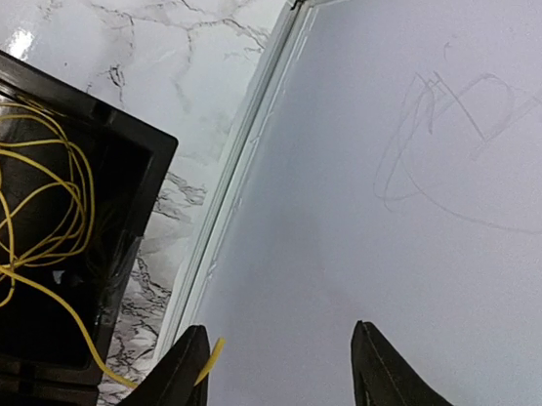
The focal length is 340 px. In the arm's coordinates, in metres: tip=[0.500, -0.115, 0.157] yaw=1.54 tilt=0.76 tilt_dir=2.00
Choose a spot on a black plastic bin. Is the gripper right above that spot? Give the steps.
Black plastic bin: at (135, 152)
Where the gripper would land: (136, 229)
Offset right in the image ~ -0.017 m
Offset up in the image ~ 0.054 m
Image right, in the arm's axes = (cos(yaw), sin(yaw)) = (cos(1.54), sin(1.54)) = (0.031, 1.000)
Image up, in the arm's axes = (-sin(yaw), cos(yaw)) = (-1.000, 0.031)
Move = offset right * image right + offset up * image up = -0.017 * (0.031, 1.000) + 0.054 * (-1.000, 0.031) = (-0.055, -0.015) m
New position = tip + move = (0.500, -0.115) + (-0.055, -0.015) = (0.445, -0.130) m
Length of the move = sqrt((-0.055)**2 + (-0.015)**2) = 0.057 m
Lined up (within 0.02 m)? 0.057 >= 0.02, so no
